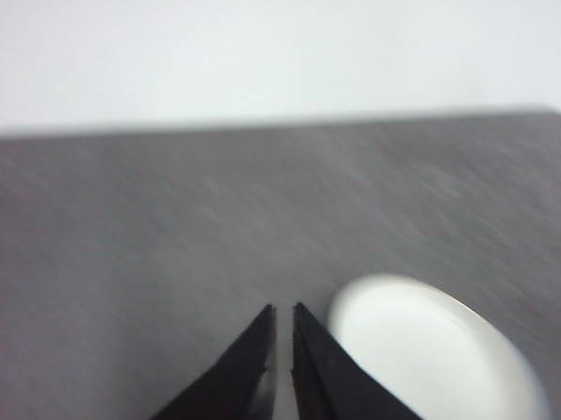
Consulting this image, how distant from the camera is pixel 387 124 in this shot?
3.034 feet

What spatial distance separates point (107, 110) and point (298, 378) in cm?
74.5

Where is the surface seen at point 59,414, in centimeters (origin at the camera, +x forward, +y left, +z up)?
(38.0, 19.5, -18.2)

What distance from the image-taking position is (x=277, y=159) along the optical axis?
30.12 inches

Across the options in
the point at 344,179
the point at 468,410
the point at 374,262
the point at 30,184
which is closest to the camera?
the point at 468,410

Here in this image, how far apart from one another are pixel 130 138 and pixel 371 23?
1.652 ft

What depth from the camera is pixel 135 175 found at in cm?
67.8

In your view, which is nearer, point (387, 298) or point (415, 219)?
point (387, 298)

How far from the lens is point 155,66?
73.9cm

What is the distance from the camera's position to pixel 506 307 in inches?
21.29

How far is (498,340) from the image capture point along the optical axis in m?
0.485

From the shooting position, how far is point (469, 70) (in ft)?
3.215

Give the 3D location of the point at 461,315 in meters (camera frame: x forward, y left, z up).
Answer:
(0.507, -0.215, -0.126)

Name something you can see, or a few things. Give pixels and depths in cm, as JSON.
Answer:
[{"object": "white plate", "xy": [434, 355], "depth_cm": 46.9}]

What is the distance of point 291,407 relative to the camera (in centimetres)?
40.8

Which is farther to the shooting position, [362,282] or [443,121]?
[443,121]

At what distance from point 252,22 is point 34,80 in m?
0.368

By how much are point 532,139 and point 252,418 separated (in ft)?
3.454
